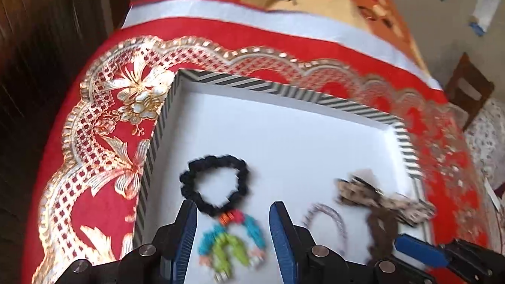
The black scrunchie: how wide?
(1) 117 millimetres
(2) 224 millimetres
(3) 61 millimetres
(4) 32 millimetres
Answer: 3
